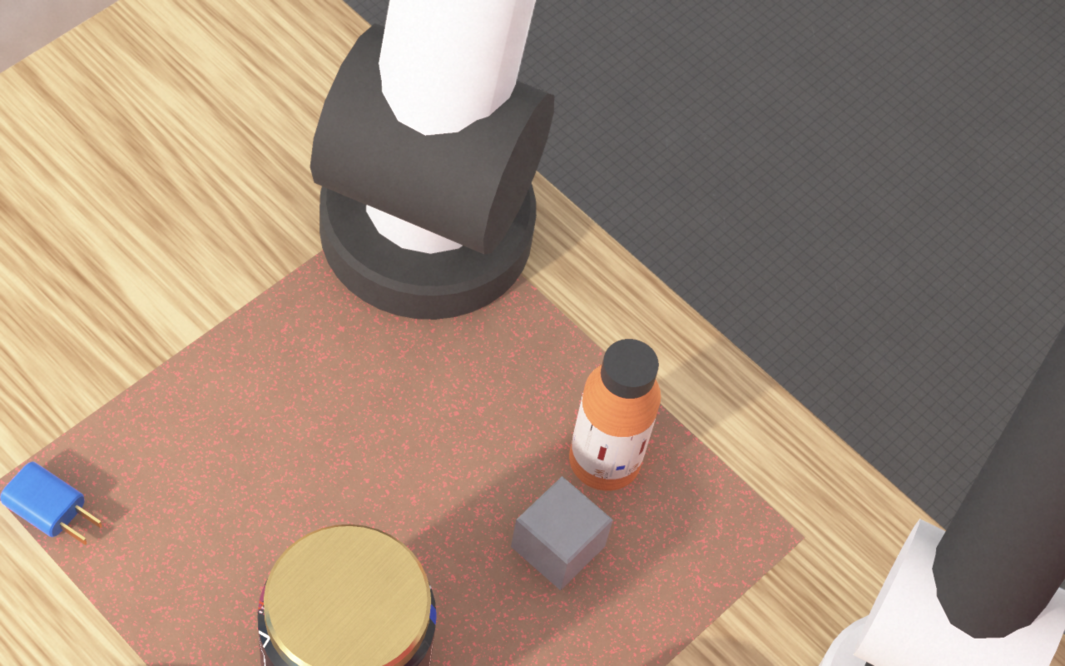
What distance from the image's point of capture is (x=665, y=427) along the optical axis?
3.711 feet

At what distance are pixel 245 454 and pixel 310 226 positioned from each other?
0.16 m

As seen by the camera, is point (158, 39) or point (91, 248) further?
point (158, 39)

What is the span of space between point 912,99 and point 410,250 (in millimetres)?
1328

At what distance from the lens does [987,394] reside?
83.44 inches

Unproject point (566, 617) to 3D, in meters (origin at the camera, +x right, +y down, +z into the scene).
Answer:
(0.019, 0.158, 1.062)

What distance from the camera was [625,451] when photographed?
3.494 feet

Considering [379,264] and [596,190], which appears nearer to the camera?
[379,264]

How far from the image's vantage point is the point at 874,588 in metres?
1.09

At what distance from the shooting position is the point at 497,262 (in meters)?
1.14

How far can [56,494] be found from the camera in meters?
1.05

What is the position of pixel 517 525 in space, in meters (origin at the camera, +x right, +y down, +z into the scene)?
(-0.009, 0.106, 1.054)

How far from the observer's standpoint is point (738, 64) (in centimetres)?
233.3

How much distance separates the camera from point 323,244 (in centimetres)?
116.2

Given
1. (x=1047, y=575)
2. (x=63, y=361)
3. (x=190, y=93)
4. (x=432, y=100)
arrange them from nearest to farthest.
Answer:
(x=1047, y=575) → (x=432, y=100) → (x=63, y=361) → (x=190, y=93)

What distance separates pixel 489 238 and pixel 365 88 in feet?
0.36

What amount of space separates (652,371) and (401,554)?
171 millimetres
